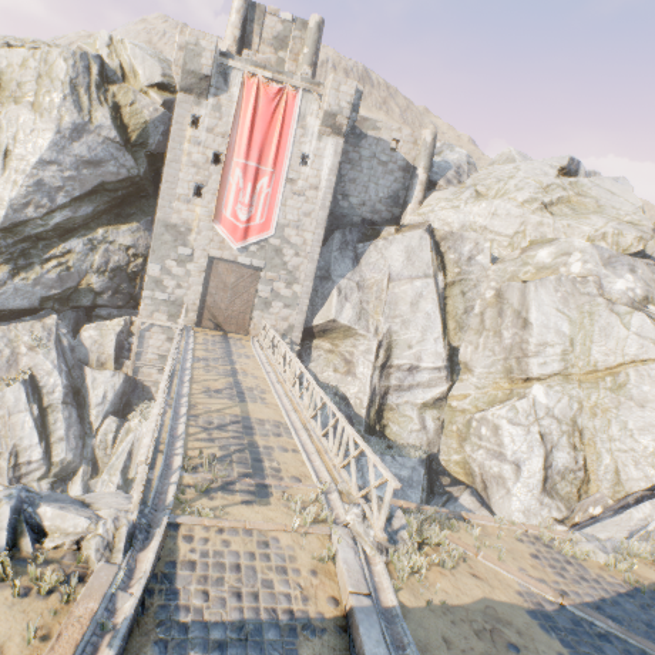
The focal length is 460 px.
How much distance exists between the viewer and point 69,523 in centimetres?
669

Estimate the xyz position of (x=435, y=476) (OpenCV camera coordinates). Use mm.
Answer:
(5359, 7478, 23592)

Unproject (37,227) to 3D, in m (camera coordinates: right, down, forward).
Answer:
(-14.41, -5.00, 21.63)

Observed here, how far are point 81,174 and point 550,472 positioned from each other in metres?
26.2

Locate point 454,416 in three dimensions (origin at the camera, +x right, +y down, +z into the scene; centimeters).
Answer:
(665, 465, 2463)

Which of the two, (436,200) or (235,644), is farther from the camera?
(436,200)

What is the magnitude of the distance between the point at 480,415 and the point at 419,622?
17.4m

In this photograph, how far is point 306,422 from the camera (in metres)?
13.6

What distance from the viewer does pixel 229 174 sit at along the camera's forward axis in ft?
77.8

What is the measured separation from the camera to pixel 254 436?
38.8ft

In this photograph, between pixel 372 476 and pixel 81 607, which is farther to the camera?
pixel 372 476

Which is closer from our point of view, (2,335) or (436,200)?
(2,335)

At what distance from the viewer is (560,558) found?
9726 millimetres

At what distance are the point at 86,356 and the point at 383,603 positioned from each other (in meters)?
21.6

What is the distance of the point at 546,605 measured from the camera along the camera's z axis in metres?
8.04

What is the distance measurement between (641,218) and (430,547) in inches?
998

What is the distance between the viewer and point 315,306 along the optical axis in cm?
2725

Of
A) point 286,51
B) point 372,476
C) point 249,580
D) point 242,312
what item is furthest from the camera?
point 286,51

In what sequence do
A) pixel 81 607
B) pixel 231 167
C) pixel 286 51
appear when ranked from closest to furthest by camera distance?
pixel 81 607, pixel 231 167, pixel 286 51

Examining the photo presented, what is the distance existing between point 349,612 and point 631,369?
18.8 m

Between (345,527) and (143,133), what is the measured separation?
23490 mm

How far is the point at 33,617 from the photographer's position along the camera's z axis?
5.24 m

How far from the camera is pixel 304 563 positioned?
763 centimetres
